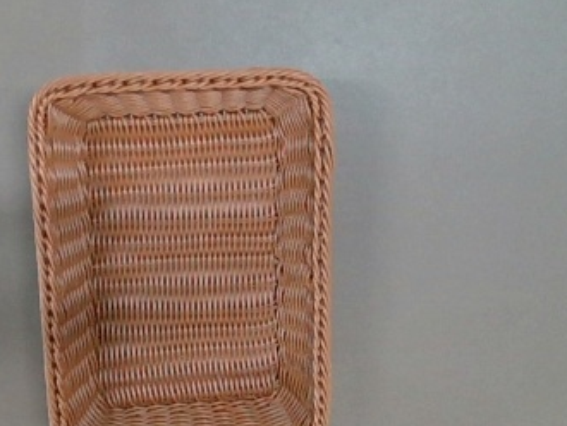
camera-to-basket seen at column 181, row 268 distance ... 61 cm.
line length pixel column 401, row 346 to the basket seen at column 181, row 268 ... 22 cm.
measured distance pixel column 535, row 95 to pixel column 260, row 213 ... 27 cm.
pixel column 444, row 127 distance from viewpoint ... 62 cm.
